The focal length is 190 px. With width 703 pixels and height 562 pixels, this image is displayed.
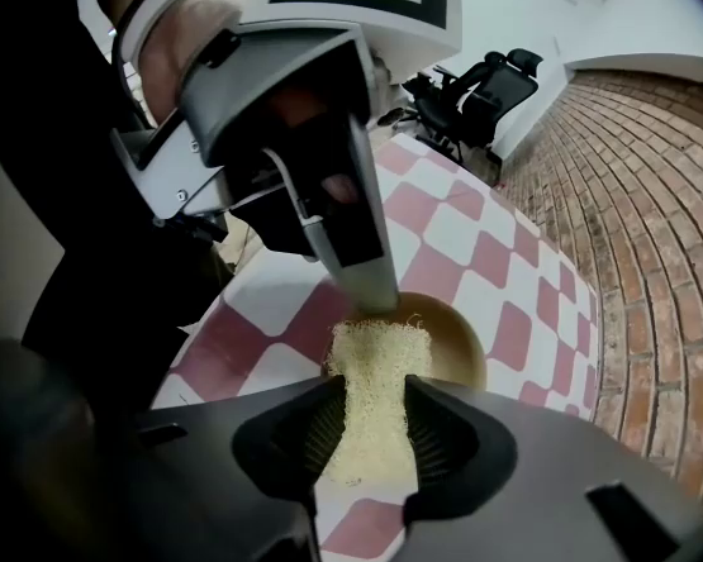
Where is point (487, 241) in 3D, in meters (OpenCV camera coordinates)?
(0.202, -0.061, 0.240)

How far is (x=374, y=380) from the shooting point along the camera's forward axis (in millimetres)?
105

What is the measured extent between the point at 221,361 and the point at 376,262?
0.571ft

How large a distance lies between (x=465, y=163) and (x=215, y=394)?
244.0 cm

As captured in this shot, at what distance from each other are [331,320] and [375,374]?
0.083m

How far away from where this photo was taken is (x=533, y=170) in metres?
0.874

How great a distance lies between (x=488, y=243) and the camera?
0.781ft

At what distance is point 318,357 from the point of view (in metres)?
0.167

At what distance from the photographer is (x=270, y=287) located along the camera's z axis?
18.6cm

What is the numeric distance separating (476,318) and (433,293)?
0.210 ft

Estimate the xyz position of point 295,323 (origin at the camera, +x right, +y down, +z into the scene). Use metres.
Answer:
(-0.053, 0.040, 0.176)

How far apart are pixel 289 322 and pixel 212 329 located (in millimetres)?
79

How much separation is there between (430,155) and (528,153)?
1.823m

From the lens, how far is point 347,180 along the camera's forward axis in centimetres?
6.3

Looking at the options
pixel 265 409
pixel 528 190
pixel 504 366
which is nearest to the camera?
pixel 265 409

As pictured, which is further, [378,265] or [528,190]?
[528,190]

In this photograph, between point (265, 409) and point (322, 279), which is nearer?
point (265, 409)

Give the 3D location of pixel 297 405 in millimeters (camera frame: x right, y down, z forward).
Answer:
(-22, 48, 66)

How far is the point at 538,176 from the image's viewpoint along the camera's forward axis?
0.778 meters

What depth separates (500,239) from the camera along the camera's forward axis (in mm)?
245

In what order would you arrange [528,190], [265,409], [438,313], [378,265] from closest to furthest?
[265,409] → [378,265] → [438,313] → [528,190]

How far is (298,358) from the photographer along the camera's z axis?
6.48 inches

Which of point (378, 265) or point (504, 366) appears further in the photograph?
point (504, 366)
